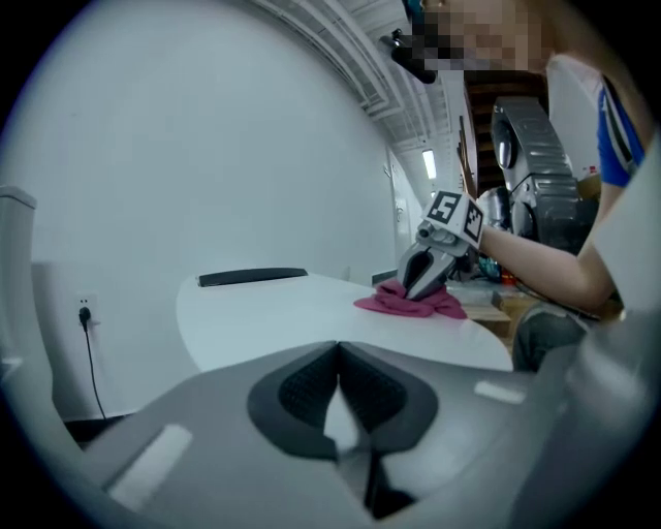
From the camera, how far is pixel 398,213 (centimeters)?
I'd estimate 230 cm.
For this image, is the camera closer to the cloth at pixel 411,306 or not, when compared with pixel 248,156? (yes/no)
yes
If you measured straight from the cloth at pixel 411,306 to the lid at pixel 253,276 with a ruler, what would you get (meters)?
I'd say 0.34 m.
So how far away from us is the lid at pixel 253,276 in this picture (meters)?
Around 0.35 m.
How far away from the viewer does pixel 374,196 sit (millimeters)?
Close to 1637 mm.
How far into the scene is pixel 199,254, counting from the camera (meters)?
Looks like 0.44 m.
